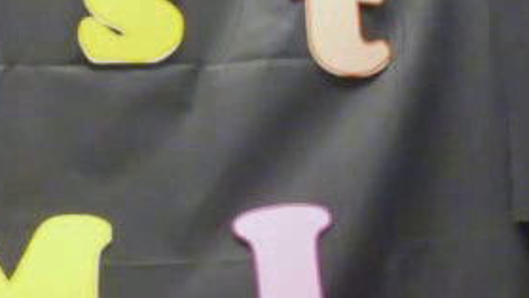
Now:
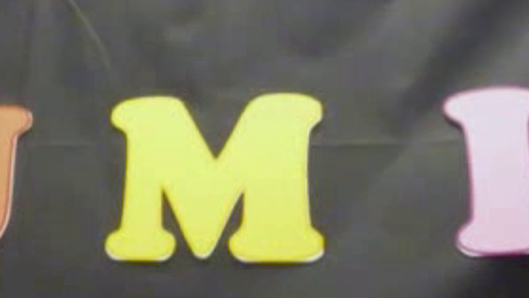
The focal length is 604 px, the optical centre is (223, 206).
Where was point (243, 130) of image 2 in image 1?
[34, 251]
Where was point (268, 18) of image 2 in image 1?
[61, 134]
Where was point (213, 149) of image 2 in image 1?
[5, 270]
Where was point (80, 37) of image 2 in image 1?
out of view
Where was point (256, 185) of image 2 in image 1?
out of view
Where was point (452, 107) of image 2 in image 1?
[241, 225]
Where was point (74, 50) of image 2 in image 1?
out of view
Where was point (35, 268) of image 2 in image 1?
out of view
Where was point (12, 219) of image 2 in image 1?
out of view
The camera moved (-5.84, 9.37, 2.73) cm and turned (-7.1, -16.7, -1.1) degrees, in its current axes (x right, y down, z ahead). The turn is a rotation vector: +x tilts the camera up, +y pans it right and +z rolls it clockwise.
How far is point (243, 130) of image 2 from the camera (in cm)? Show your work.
In image 1: (34, 251)
Lens distortion: too large to triangulate
Depth by eye ≈ 95.8 cm
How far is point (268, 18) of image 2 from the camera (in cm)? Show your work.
In image 1: (61, 134)
Lens distortion: too large to triangulate
Depth by eye ≈ 95.7 cm
